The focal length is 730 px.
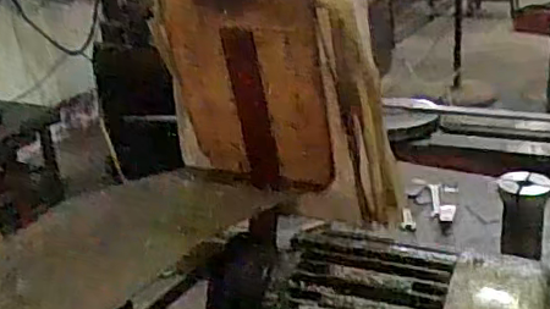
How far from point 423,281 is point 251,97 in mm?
330

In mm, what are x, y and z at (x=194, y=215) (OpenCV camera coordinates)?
(-99, 76, 909)

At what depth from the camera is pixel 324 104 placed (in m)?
0.86

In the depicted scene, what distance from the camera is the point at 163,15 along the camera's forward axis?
86.4cm

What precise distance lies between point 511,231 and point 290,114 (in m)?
0.33

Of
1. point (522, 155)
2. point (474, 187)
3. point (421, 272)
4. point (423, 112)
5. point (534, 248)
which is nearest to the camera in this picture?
point (421, 272)

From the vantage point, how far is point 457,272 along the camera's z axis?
691mm

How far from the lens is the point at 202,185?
3.024ft

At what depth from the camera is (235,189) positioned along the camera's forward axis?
94.9 centimetres

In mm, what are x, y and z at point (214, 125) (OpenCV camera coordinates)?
(-81, -39, 978)

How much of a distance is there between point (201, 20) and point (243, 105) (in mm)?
125

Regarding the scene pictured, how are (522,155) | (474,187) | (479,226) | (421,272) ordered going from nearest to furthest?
(421,272), (479,226), (474,187), (522,155)

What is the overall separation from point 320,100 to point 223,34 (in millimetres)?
138

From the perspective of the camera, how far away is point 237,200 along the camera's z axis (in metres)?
0.95

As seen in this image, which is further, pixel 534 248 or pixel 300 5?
pixel 534 248

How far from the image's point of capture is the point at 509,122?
1.38 meters

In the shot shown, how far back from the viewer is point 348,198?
0.92 metres

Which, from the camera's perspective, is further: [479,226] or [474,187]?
[474,187]

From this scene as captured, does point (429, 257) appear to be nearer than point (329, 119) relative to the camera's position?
Yes

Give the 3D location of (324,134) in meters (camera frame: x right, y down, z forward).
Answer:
(0.061, -0.024, 0.892)

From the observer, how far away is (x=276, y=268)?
80.1 cm

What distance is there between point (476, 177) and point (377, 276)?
537 millimetres

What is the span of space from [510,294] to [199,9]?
459 mm
